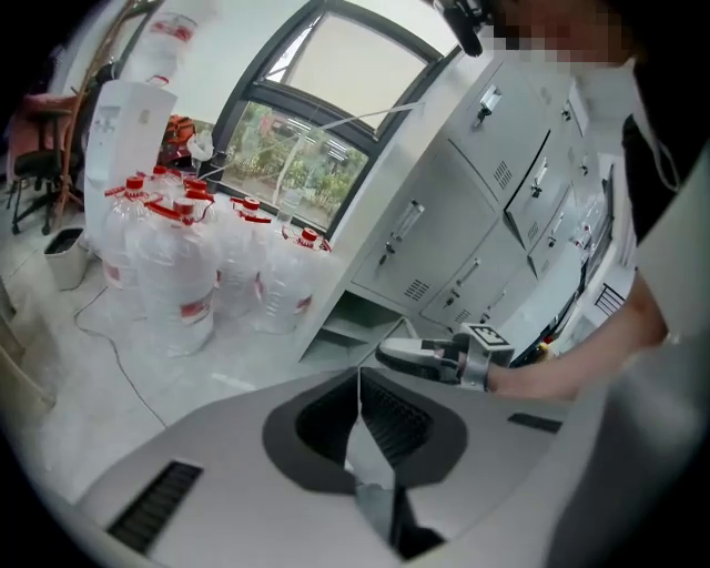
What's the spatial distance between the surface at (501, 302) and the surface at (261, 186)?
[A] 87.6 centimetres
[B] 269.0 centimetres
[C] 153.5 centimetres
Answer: C
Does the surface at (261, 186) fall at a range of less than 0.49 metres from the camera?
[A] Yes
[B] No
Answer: B
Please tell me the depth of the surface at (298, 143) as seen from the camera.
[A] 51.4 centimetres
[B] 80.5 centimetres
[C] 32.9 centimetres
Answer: B
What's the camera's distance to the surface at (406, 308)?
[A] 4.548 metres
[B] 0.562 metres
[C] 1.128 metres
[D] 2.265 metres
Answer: B
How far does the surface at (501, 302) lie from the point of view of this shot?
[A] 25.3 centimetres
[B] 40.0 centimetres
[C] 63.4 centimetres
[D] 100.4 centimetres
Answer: C
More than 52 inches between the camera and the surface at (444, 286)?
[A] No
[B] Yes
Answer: A
